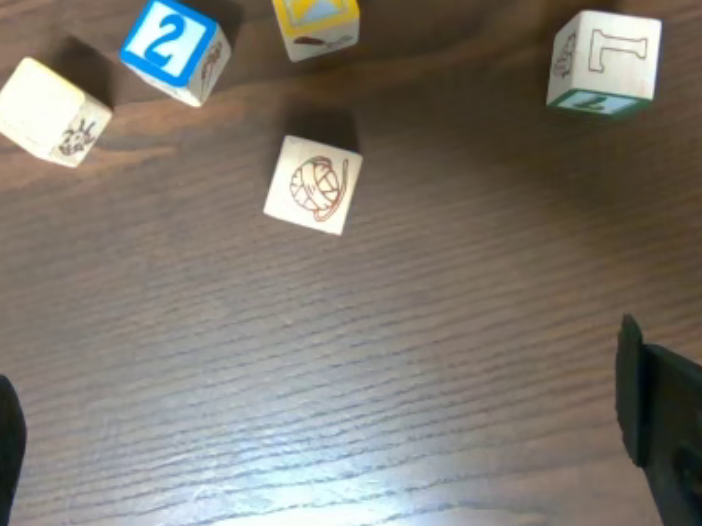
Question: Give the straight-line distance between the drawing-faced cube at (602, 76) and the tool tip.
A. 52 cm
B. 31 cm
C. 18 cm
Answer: C. 18 cm

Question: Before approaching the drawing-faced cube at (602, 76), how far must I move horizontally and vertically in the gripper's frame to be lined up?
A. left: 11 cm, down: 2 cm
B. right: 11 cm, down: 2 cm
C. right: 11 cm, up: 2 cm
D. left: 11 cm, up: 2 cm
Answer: C. right: 11 cm, up: 2 cm

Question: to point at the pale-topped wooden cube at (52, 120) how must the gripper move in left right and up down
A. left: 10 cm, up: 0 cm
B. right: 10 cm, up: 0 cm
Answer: A. left: 10 cm, up: 0 cm

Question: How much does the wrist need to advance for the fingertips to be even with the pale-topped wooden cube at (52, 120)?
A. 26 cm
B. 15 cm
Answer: B. 15 cm

